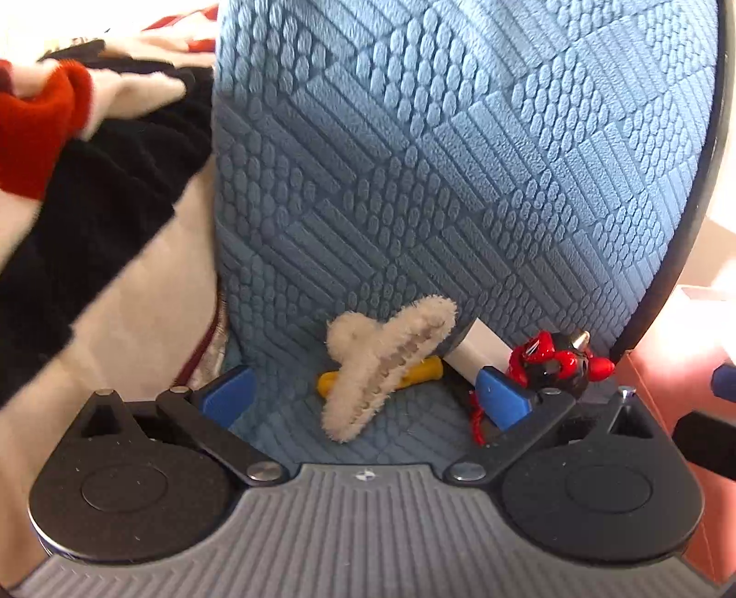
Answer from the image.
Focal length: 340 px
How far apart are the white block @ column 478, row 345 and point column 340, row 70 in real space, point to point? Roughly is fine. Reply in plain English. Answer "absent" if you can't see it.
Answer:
That's roughly 8 inches.
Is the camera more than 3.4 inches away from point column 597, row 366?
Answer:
yes
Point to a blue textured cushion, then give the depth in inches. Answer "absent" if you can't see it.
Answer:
column 414, row 193, 8 inches
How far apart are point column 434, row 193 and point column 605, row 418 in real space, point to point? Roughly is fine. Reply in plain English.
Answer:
~7 inches
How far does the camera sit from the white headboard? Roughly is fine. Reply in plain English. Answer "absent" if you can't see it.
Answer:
absent
